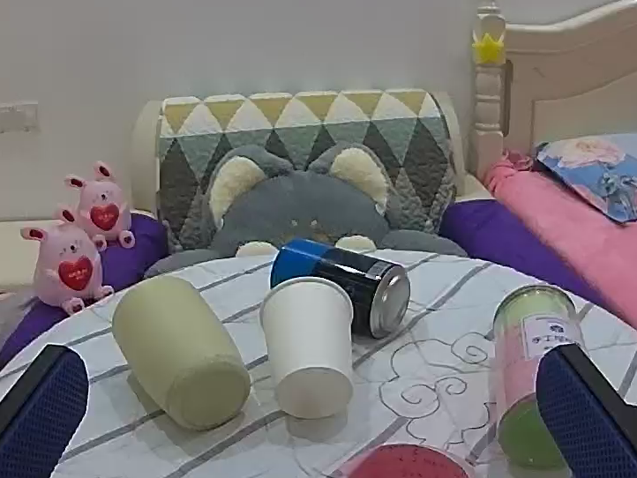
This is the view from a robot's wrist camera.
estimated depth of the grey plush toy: 1.051 m
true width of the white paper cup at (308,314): 0.057 m
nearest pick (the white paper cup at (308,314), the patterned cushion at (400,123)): the white paper cup
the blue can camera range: 0.424 m
